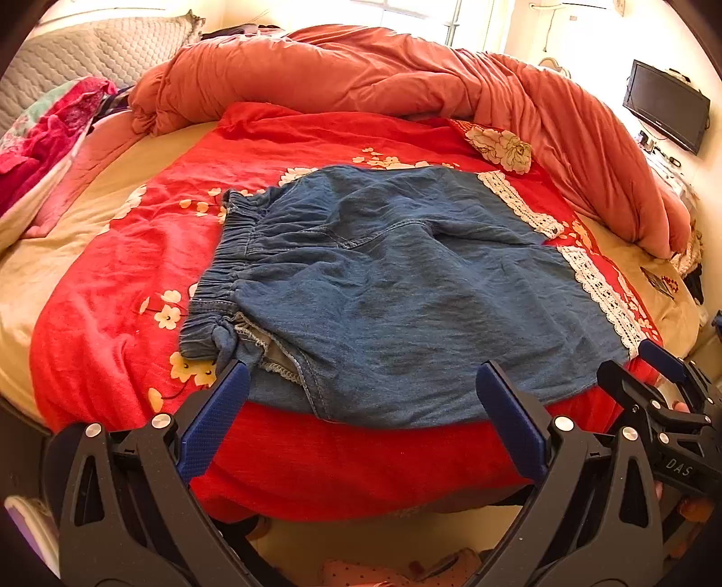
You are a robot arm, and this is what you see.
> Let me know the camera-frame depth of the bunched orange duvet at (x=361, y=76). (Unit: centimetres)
Looks like 51.9 cm.
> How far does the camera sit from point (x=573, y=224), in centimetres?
It's about 41.8 cm away.
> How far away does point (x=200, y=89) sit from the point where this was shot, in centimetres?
Somewhere near 49.5 cm.
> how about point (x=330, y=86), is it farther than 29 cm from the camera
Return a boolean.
True
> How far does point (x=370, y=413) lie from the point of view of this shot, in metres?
It's about 0.153 m away.
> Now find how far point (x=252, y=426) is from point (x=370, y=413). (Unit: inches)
Best guess: 2.9 in.
